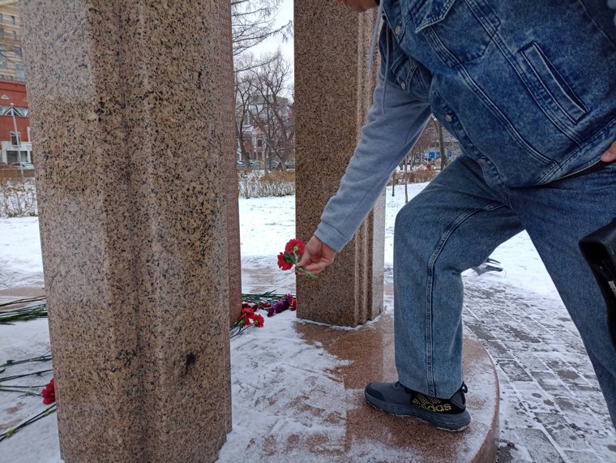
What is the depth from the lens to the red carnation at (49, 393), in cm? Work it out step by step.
Edges: (51, 378), (53, 403)
Physical size across the line of sight ≈ 11.5 cm
Size in the image = √((53 − 51)² + (403 − 378)²) = 25 px
Focal length ≈ 420 px
Depth = focal length × physical size ÷ size in the image = 420 × 11.5 ÷ 25 = 193.2 cm
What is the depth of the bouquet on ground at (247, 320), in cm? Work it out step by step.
Edges: (242, 304), (242, 333)
Physical size across the line of sight ≈ 21.3 cm
Size in the image = 333 − 304 = 29 px
Depth = focal length × physical size ÷ size in the image = 420 × 21.3 ÷ 29 = 308.5 cm
